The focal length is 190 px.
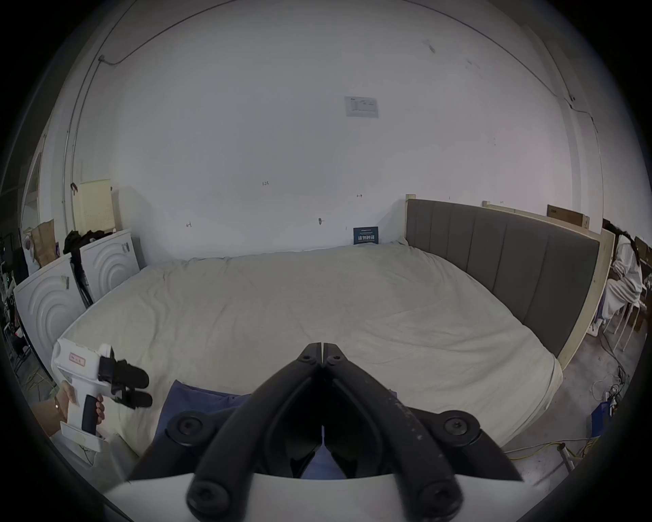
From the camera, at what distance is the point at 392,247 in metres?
1.144

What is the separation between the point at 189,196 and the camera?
1.122 m

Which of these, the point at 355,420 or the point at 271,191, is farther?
the point at 271,191

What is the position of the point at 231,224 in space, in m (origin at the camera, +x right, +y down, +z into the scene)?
(-0.654, -0.256, 1.215)

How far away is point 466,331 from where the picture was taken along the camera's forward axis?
400 mm

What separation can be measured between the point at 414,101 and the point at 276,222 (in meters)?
1.364

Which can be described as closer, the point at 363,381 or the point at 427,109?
the point at 363,381

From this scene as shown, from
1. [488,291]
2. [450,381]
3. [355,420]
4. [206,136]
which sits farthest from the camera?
[206,136]

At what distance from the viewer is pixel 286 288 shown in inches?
29.08

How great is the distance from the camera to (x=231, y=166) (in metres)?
1.090

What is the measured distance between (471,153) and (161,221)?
2.575 metres

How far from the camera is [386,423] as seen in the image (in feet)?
0.146

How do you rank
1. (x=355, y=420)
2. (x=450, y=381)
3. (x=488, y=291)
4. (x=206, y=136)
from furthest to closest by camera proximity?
1. (x=206, y=136)
2. (x=488, y=291)
3. (x=450, y=381)
4. (x=355, y=420)

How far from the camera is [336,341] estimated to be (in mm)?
451

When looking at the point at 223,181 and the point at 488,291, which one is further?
the point at 223,181

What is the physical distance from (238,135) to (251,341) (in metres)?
1.250

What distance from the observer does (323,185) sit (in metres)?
1.185

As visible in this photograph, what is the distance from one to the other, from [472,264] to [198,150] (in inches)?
67.37

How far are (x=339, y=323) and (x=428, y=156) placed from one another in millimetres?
1329

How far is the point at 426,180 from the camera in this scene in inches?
47.50

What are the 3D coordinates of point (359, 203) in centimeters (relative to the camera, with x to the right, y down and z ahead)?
(22.5, -38.8, 123.8)

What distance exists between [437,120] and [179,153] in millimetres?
1950

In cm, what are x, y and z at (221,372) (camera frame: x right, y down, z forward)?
(-23.9, 25.4, 35.2)
